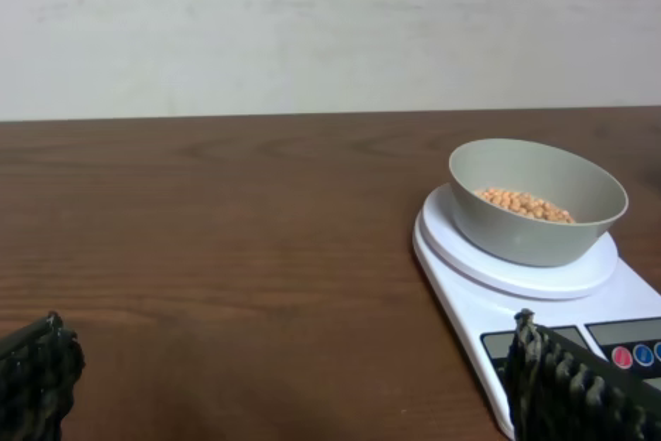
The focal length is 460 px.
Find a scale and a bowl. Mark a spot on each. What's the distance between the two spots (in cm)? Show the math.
Scale: at (591, 298), depth ≈ 30.9 cm
Bowl: at (517, 166), depth ≈ 37.7 cm
Difference in the image plane ≈ 9.5 cm
Depth difference = 37.7 - 30.9 = 6.8 cm
Total distance = √(difference in the image plane² + depth difference²) = √(9.5² + 6.8²) = 11.7 cm
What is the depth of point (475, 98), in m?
0.65
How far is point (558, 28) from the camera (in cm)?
61.9
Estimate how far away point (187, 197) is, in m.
0.44
